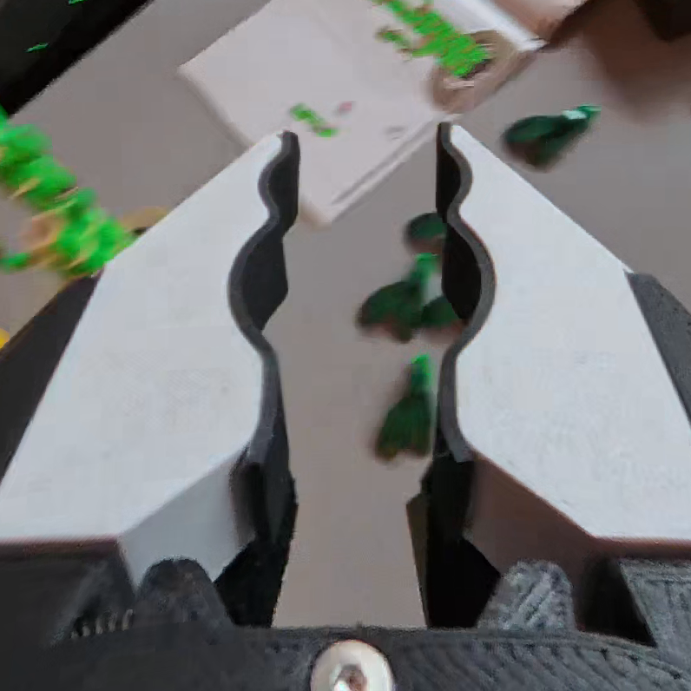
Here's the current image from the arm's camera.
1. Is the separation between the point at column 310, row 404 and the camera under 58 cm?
yep
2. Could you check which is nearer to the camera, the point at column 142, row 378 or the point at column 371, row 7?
the point at column 142, row 378
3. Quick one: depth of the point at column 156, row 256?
9.9 cm
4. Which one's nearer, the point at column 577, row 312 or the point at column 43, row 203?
the point at column 577, row 312
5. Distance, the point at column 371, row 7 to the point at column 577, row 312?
44.8 cm
